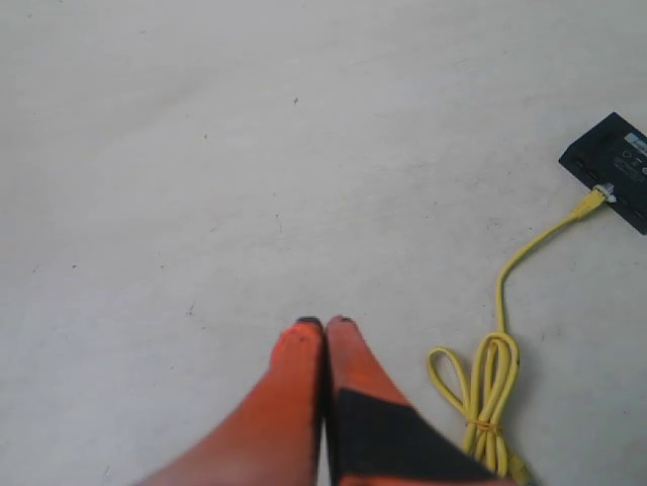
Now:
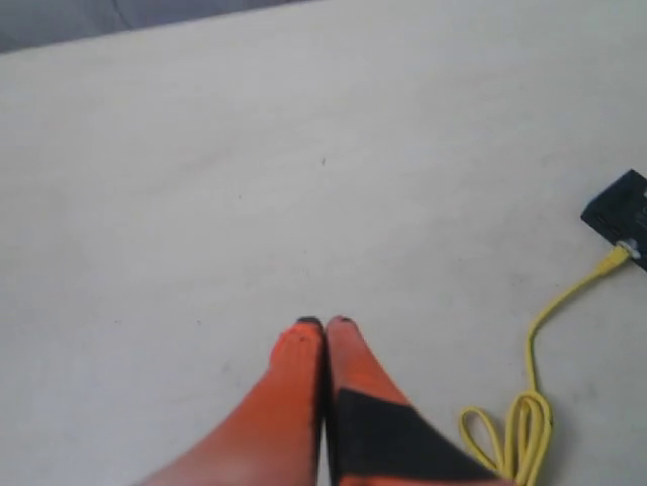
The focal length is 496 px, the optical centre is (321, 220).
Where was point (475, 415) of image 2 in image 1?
[443, 355]
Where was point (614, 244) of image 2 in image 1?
[590, 188]
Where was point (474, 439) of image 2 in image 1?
[441, 378]
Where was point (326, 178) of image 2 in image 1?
[300, 116]
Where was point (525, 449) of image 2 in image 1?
[490, 387]
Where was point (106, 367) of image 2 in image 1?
[68, 307]
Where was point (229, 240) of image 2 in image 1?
[198, 179]
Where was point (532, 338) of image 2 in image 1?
[503, 281]
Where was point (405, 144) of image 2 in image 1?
[384, 81]
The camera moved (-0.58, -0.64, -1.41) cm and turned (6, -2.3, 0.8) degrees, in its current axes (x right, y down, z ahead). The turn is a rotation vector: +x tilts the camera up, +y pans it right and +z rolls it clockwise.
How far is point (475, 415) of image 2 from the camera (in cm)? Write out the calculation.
In image 1: (443, 355)
Lens distortion: small
Without the rotation = (443, 355) rotated by (-6, 2.3, -0.8) degrees = (471, 413)
Parallax in x = 471 - 475 = -4 px, too small to triangulate
Estimated depth ≈ 33.9 cm
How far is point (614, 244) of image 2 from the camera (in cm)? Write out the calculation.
In image 1: (590, 188)
Lens distortion: small
Without the rotation = (590, 188) rotated by (-6, 2.3, -0.8) degrees = (616, 236)
Parallax in y = 236 - 244 = -8 px, too small to triangulate
Estimated depth ≈ 39.4 cm
